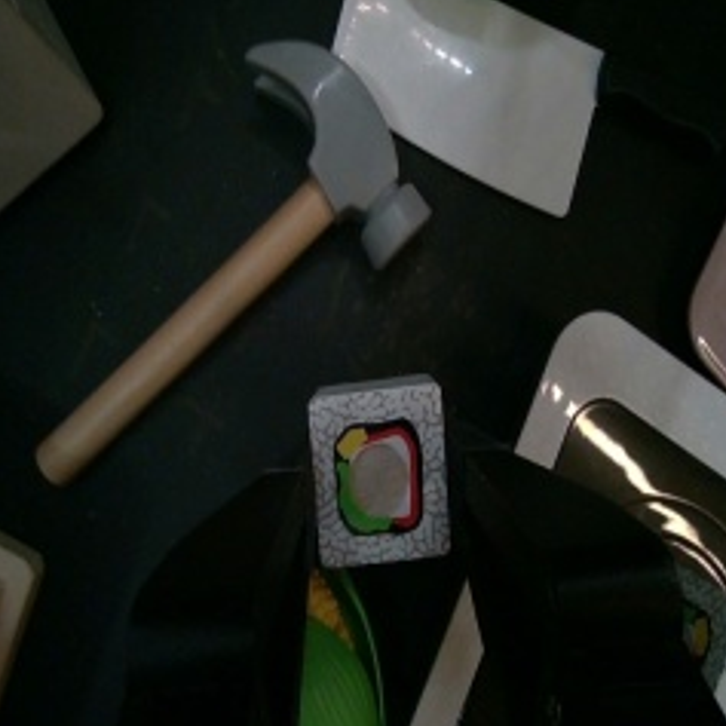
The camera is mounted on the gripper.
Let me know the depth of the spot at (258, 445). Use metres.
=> roughly 0.187 metres
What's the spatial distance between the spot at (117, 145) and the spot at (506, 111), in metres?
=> roughly 0.156 metres
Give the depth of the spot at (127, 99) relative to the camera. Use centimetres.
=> roughly 19.2 centimetres
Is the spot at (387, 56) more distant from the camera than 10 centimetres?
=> yes
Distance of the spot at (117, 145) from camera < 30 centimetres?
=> yes
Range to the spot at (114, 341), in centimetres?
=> roughly 19.0 centimetres
